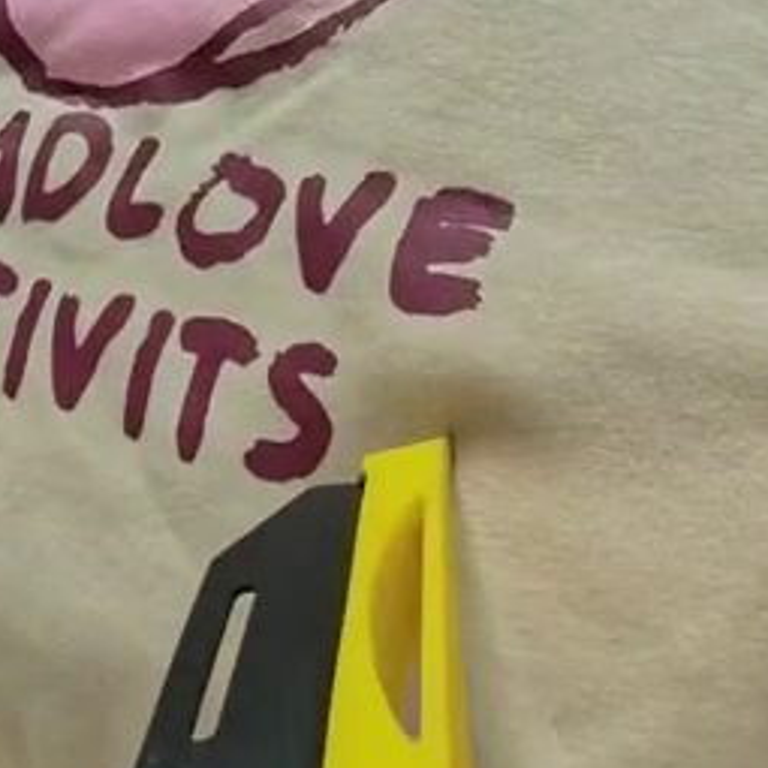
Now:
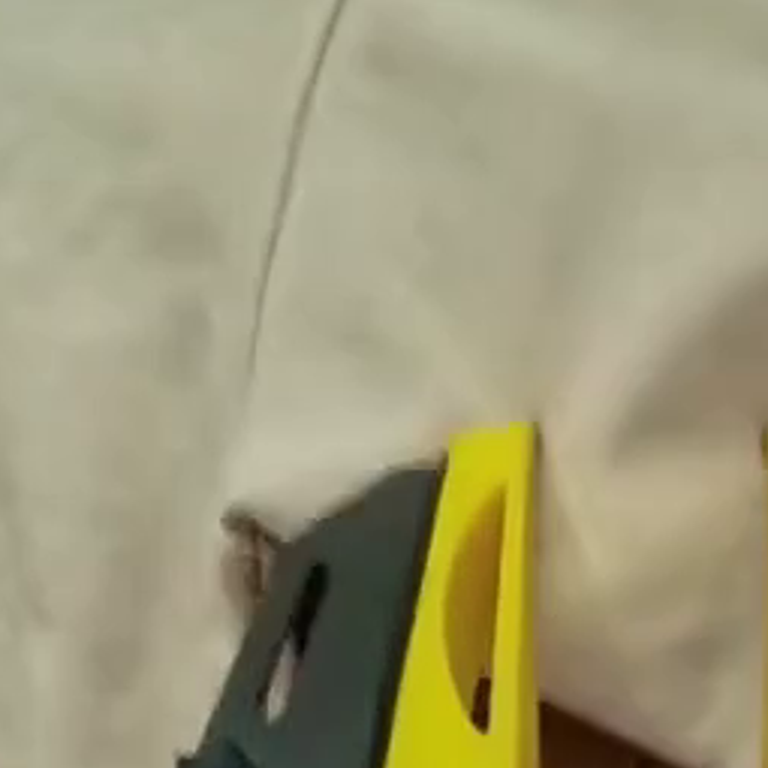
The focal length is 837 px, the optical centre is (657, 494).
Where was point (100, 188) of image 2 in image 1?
out of view
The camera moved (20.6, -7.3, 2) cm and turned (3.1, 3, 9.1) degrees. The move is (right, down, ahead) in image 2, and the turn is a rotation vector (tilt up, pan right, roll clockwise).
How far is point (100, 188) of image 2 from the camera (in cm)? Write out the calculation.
Same point in image 1: out of view, so can't triangulate
Estimated depth ≈ 15.1 cm
